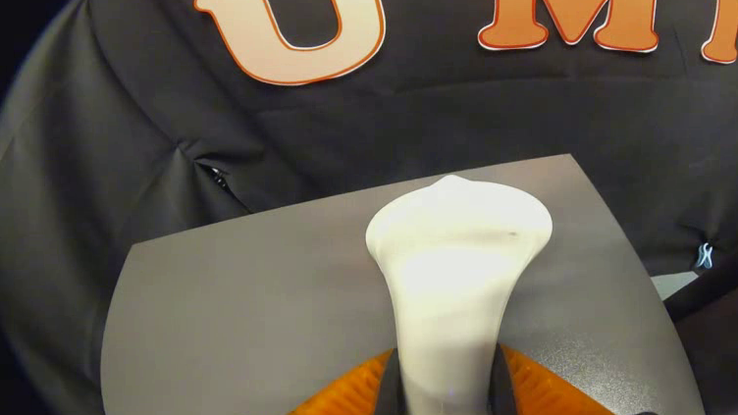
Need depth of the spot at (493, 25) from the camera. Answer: The spot at (493, 25) sits about 0.408 m away.
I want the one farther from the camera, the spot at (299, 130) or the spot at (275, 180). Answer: Probably the spot at (275, 180).
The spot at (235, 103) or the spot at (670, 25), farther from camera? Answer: The spot at (235, 103) is the more distant one.
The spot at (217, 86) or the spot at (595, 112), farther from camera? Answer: The spot at (217, 86) is the farther one.
